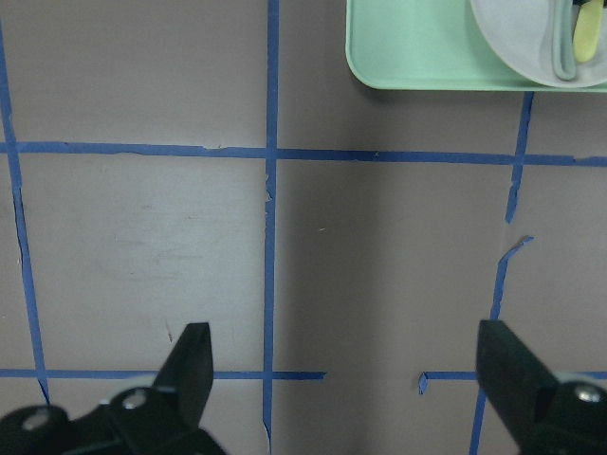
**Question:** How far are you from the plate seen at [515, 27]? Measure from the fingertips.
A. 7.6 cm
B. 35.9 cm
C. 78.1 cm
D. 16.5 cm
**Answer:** B

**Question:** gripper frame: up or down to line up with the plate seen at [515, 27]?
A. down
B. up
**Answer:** B

